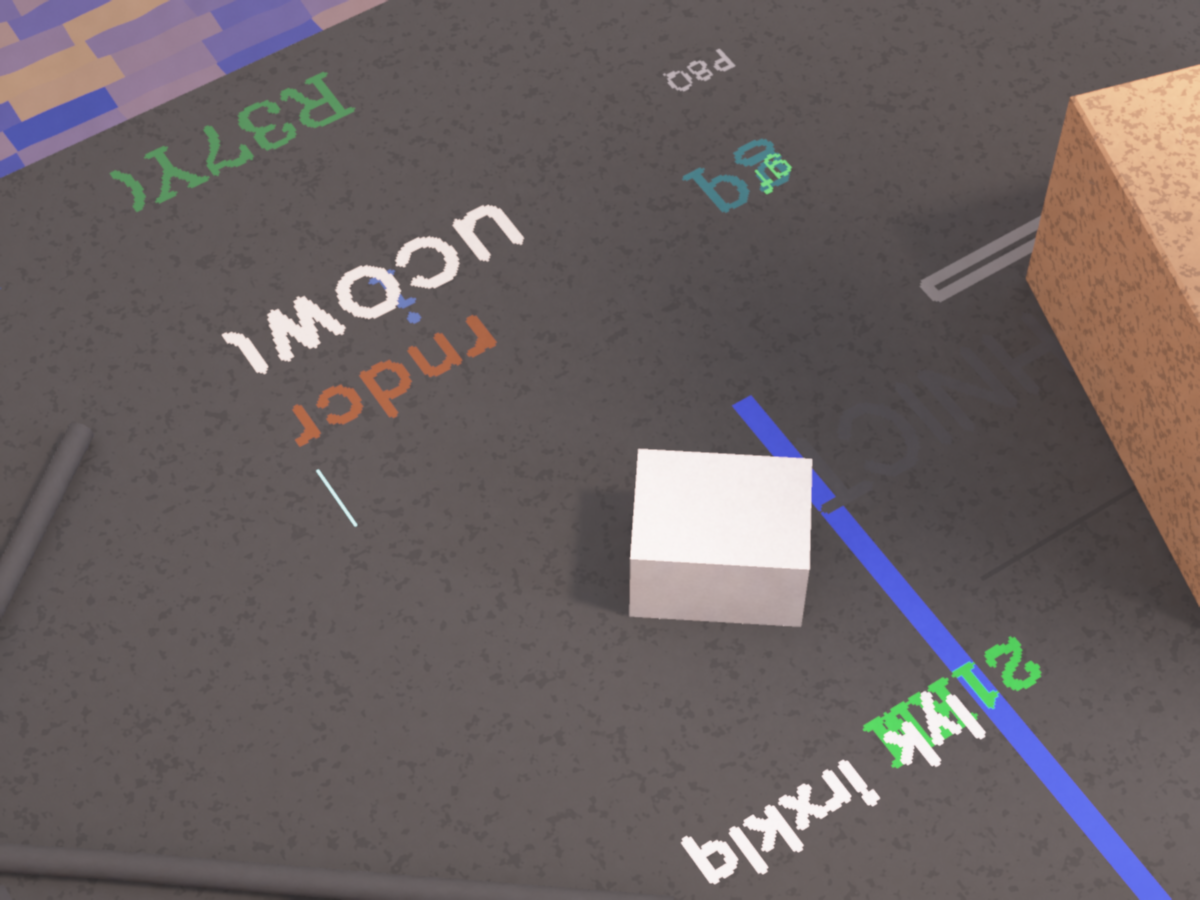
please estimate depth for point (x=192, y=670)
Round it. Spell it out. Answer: fifty-two centimetres
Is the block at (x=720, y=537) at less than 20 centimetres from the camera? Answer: no
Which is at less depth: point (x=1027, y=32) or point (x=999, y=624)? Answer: point (x=999, y=624)
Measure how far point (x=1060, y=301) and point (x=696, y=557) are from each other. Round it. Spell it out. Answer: twelve centimetres
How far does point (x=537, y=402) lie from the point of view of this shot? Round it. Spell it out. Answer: fifty-six centimetres
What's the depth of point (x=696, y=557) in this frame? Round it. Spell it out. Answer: fifty-one centimetres
